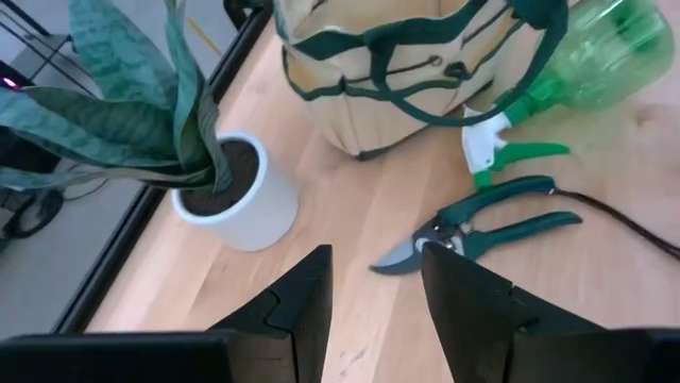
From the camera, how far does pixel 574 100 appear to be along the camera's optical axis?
11.43 inches

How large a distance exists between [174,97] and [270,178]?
0.318 feet

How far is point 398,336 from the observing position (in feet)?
0.876

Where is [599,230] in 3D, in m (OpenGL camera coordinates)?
(0.197, -0.027, -0.261)

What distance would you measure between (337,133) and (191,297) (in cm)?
21.5

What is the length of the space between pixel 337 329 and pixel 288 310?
9.28 inches

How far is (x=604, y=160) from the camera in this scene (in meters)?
0.286

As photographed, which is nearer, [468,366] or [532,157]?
[468,366]

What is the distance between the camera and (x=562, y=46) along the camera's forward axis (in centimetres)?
27.7

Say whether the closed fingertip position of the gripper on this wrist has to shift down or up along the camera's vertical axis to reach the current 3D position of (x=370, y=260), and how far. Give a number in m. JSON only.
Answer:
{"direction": "down", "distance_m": 0.038}

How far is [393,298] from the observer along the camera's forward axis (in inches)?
11.09

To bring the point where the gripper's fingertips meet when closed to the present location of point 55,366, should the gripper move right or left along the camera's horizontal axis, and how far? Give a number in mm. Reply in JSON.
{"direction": "left", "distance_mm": 41}

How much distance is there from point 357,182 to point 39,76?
110.50 inches

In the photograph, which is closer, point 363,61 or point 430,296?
point 430,296

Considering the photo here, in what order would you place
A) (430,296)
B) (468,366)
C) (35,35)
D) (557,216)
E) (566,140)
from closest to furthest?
(468,366)
(430,296)
(557,216)
(566,140)
(35,35)

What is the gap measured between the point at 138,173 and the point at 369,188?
7.71 inches

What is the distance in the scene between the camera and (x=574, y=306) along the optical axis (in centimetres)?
24.3

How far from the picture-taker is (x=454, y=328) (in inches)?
3.24

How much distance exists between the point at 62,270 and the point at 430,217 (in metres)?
1.934

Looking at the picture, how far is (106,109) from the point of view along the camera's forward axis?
0.197 m

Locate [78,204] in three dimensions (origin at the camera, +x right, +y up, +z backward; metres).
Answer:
(-1.382, -0.053, -1.776)

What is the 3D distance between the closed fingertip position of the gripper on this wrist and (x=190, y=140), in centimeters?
17.6

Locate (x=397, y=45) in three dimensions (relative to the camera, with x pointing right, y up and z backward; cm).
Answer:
(3.6, 9.8, -22.6)

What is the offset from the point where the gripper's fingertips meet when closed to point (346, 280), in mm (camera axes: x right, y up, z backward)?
(-7, -55, -190)

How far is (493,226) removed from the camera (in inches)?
11.24

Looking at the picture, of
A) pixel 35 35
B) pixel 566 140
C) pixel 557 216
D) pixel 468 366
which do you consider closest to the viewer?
pixel 468 366
